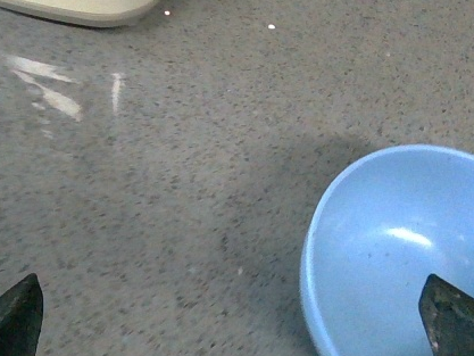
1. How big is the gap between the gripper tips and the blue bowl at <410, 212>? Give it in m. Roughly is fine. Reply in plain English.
About 0.18 meters straight-line.
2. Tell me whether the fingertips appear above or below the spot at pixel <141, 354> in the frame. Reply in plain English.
The fingertips appear above the spot at pixel <141, 354> in the frame.
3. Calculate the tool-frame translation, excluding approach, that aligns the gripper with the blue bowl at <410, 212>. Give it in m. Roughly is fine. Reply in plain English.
The gripper should go 0.11 meters to the right and 0.06 meters down.
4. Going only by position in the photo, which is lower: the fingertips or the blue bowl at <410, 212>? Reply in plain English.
The fingertips are lower in the photo.
